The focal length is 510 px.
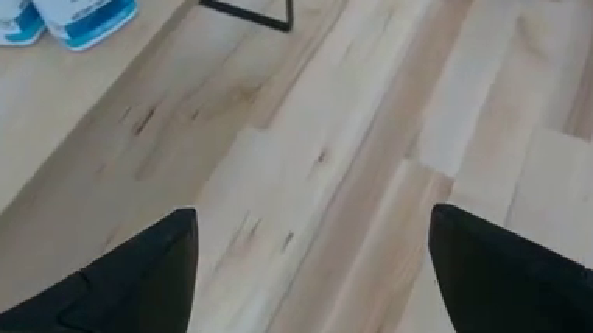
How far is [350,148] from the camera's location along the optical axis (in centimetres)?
42.4

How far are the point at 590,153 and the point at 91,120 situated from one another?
0.383 metres

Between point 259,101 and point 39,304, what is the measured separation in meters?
0.393

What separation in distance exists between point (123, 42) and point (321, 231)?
0.198 meters

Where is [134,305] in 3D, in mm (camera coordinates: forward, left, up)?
(70, 23, -19)

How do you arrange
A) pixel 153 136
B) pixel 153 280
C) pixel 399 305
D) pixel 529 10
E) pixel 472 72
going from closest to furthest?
pixel 153 280 < pixel 399 305 < pixel 153 136 < pixel 472 72 < pixel 529 10

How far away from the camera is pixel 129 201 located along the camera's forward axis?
0.399m

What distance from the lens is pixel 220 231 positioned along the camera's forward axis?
38.7 centimetres

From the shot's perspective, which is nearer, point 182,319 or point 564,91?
point 182,319

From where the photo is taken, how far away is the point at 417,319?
1.162 feet

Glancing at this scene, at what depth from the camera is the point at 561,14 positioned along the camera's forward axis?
50.2 centimetres

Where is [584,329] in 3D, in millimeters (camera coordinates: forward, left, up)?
(64, -35, -20)

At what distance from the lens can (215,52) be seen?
0.481 m

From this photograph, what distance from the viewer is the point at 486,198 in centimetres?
40.1

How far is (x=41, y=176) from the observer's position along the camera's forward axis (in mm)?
247

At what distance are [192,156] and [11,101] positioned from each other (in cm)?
17.3

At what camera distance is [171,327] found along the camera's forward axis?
3.43 inches

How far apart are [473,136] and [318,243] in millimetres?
163

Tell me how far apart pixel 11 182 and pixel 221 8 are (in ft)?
1.069

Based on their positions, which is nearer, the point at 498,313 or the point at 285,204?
the point at 498,313

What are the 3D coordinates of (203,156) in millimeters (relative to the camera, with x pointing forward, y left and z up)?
(421, 79, 9)

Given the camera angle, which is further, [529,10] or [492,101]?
[529,10]

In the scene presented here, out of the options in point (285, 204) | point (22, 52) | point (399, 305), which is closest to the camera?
point (22, 52)
